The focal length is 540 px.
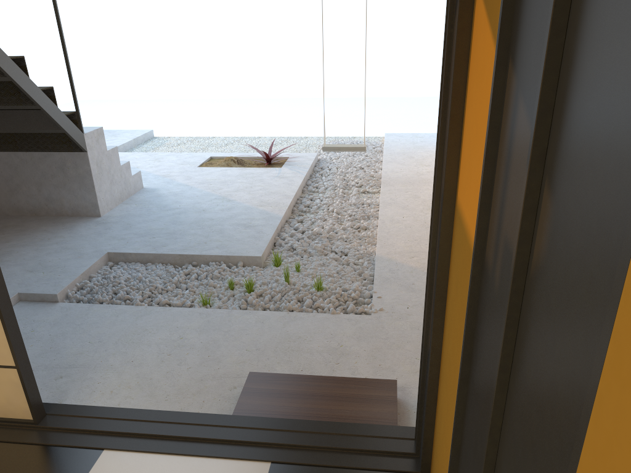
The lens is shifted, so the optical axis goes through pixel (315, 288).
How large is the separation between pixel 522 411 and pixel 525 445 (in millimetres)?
51

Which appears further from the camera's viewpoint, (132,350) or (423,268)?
(423,268)

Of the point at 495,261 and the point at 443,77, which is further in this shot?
the point at 443,77

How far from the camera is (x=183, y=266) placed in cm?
401

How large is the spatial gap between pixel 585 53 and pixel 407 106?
15.6m

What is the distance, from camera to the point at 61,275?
12.4ft

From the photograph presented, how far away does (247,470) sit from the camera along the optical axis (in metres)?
2.00

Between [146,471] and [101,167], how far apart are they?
141 inches

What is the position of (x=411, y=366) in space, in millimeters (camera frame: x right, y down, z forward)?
(492, 405, 2793)

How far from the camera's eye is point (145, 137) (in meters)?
8.51

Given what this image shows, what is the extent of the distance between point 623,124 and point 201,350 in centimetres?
270

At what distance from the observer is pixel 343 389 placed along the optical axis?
8.12ft

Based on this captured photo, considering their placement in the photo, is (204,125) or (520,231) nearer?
(520,231)

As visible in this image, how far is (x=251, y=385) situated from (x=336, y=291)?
3.98ft

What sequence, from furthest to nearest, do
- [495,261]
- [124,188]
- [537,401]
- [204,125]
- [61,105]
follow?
[61,105]
[204,125]
[124,188]
[495,261]
[537,401]

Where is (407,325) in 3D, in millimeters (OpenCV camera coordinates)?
(536, 219, 3166)

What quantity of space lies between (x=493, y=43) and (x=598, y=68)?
53 centimetres

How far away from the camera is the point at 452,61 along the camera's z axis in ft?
4.55

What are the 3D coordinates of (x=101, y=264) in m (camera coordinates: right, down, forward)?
(-1.59, -0.17, 4.05)

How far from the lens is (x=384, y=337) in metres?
3.05

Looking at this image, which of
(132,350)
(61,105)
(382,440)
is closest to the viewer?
(382,440)

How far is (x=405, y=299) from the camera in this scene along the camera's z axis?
3461mm

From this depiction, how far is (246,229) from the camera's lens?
450 centimetres
